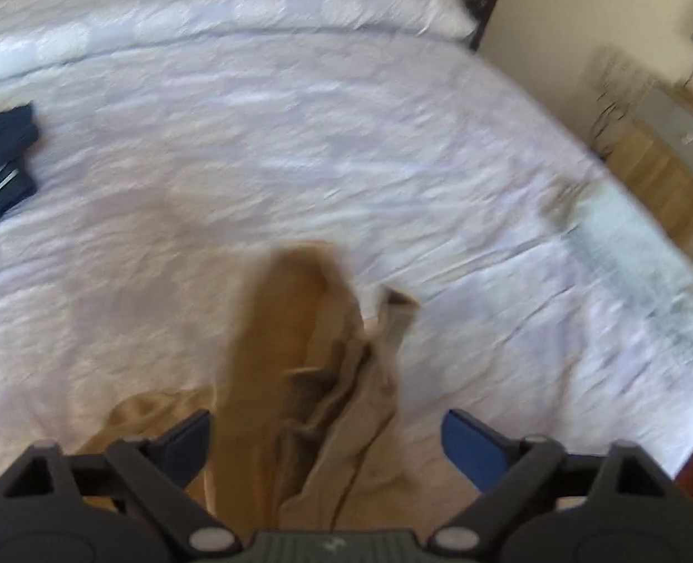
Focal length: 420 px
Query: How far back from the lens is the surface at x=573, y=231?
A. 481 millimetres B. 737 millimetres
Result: A.
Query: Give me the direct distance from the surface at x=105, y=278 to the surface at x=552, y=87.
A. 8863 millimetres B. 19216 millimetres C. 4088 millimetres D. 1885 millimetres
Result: D.
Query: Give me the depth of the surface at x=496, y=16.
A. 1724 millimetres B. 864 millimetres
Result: A.
